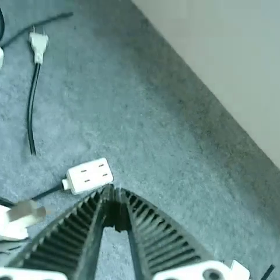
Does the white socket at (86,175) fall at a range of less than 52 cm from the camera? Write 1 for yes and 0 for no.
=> 1
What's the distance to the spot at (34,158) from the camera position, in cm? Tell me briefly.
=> Roughly 30.1 cm from the viewpoint.
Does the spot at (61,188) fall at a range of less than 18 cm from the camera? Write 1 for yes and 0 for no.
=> 0
